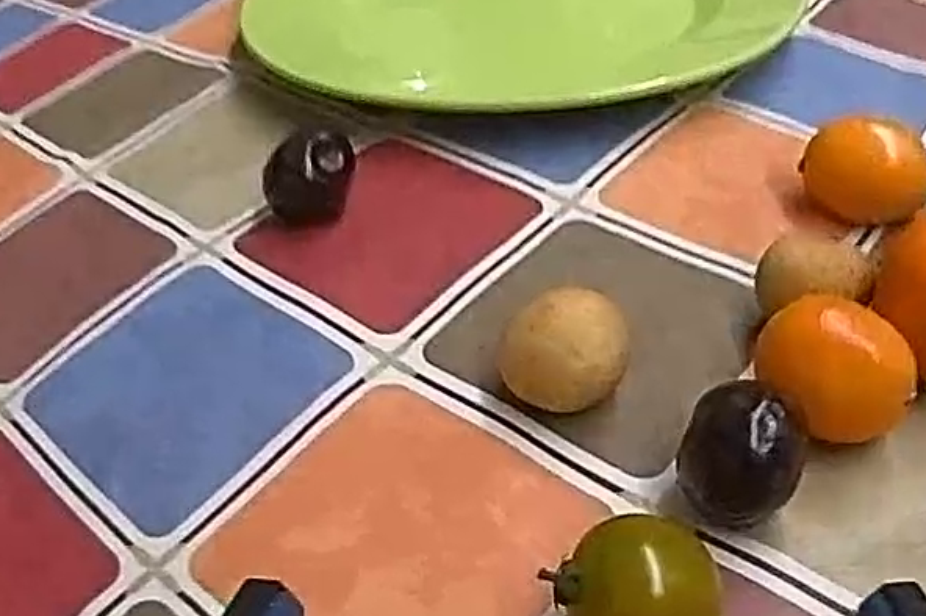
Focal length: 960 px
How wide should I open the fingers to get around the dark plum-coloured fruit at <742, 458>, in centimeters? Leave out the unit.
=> 2.4
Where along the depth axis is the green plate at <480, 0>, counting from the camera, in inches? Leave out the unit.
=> 14.6
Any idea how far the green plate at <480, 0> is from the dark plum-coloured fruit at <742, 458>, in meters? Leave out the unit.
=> 0.262
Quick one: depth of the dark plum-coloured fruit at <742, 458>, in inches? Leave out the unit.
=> 7.0
